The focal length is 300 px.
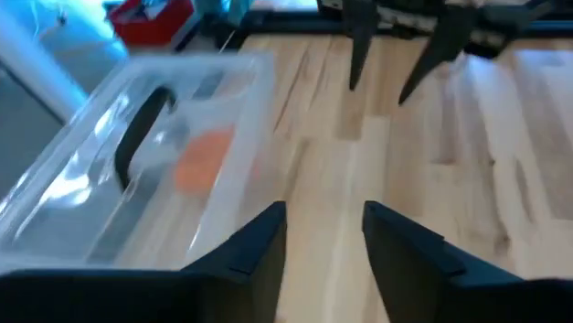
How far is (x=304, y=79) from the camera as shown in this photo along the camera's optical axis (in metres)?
0.535

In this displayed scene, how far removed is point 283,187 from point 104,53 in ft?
8.379

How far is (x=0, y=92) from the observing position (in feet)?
6.714

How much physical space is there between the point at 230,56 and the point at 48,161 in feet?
0.650

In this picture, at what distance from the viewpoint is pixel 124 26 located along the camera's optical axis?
7.086ft

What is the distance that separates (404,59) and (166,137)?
0.438 meters

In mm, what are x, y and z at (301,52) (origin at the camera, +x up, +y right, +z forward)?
(217, 30, 590)

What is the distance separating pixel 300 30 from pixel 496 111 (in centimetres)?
39.7

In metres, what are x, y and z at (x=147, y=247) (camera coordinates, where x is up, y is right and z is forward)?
(-0.108, -0.174, 0.370)

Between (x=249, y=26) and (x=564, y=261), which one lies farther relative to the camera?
(x=249, y=26)

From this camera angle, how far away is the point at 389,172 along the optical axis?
0.388 m

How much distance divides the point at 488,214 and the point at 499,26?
0.665ft

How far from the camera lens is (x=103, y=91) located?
311mm

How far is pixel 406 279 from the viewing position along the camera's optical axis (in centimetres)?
7.1

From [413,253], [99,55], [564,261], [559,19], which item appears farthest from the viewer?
[99,55]

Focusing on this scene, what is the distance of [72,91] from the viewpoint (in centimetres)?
142.4

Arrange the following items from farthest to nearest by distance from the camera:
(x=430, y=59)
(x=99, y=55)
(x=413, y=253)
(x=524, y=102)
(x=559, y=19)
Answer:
(x=99, y=55), (x=559, y=19), (x=524, y=102), (x=430, y=59), (x=413, y=253)

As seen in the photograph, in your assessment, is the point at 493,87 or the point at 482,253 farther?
the point at 493,87

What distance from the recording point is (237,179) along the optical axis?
1.345 feet

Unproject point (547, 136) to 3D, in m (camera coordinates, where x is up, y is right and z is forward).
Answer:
(0.033, 0.349, 0.386)

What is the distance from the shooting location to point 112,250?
14.74 inches

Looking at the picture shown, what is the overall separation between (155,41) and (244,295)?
2506mm

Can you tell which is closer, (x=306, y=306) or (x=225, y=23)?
(x=306, y=306)
